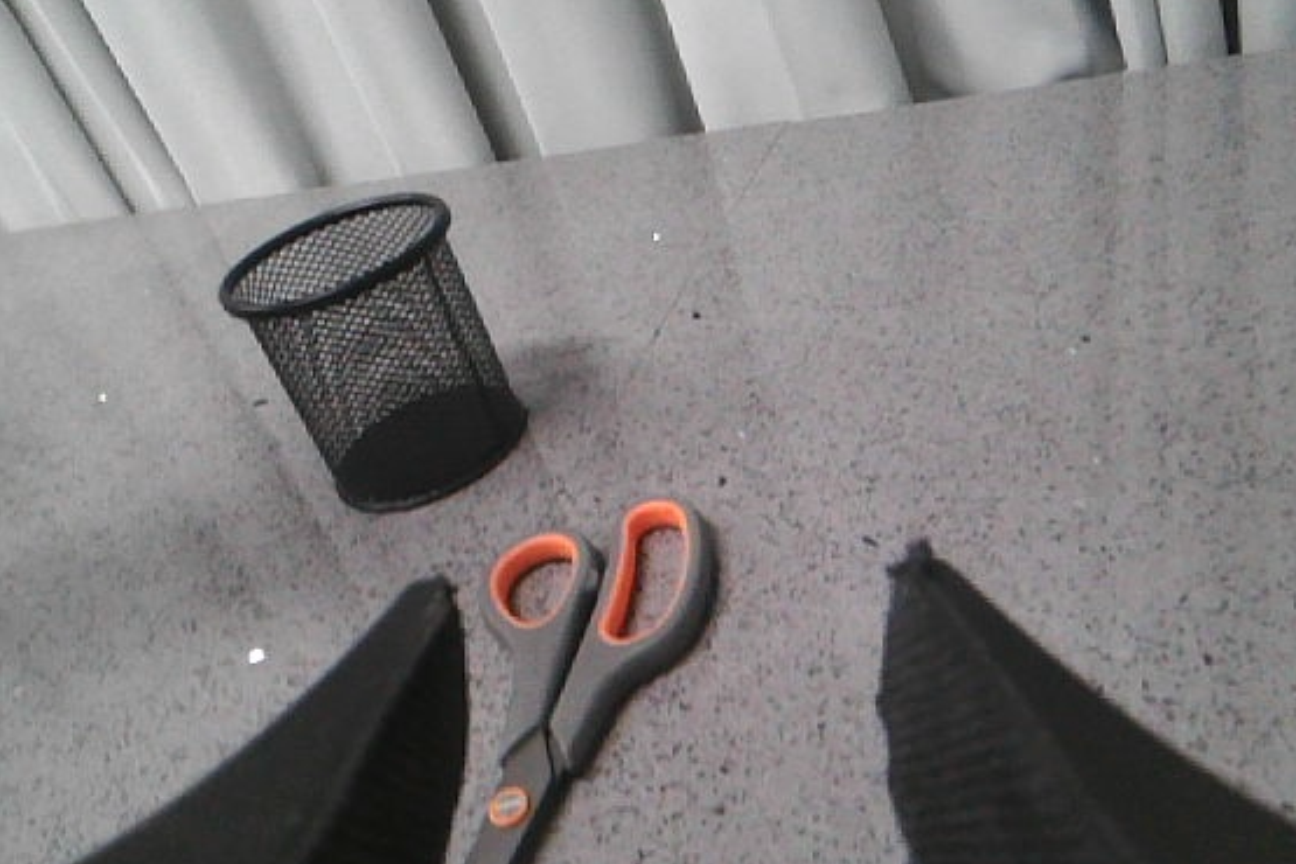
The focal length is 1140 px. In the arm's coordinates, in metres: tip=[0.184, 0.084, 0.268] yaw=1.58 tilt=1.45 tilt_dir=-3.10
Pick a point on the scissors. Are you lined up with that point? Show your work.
Scissors: pixel (573, 676)
Where the gripper would land if it went straight down: below the picture
Gap right in the picture ≈ -0.077 m
Gap up in the picture ≈ 0.160 m
Picture right, in the arm's axes = (cos(yaw), sin(yaw)) = (cos(1.58), sin(1.58)) = (-0.009, 1.000)
Picture up, in the arm's axes = (-sin(yaw), cos(yaw)) = (-1.000, -0.009)
Move = gap right · picture right + gap up · picture up = -0.077 · (-0.009, 1.000) + 0.160 · (-1.000, -0.009) = (-0.159, -0.078) m
New position = tip + move = (0.184, 0.084) + (-0.159, -0.078) = (0.025, 0.006) m
Length of the move = √((-0.159)² + (-0.078)²) = 0.177 m
Lined up (within 0.02 m)? 0.177 ≥ 0.02, so no
